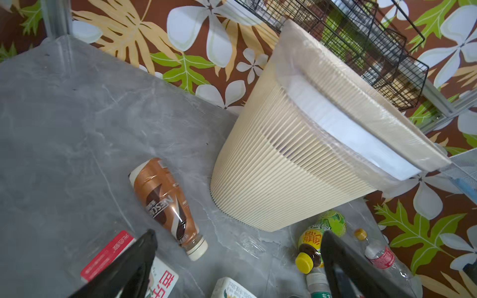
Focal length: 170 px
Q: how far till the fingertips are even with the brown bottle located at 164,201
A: 12.6cm forward.
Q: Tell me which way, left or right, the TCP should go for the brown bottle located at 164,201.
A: Looks like left.
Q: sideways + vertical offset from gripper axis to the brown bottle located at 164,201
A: Move 10.9cm left and 9.3cm down.
